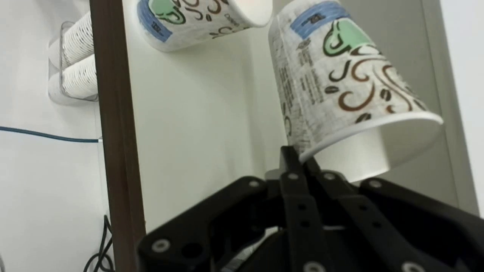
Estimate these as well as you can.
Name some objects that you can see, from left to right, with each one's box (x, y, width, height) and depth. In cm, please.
wire cup holder: [59, 21, 40, 81], 79.3 cm
black cable: [83, 215, 32, 57], 83.7 cm

